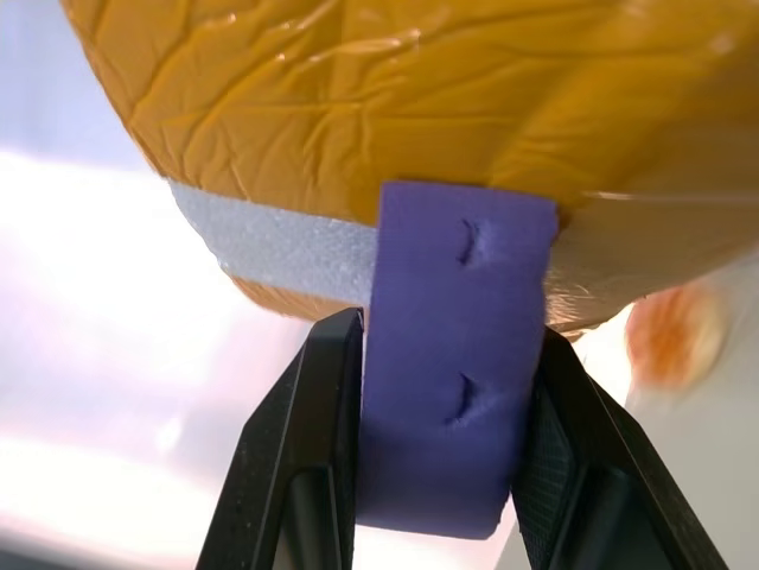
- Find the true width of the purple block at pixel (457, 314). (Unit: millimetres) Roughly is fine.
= 24
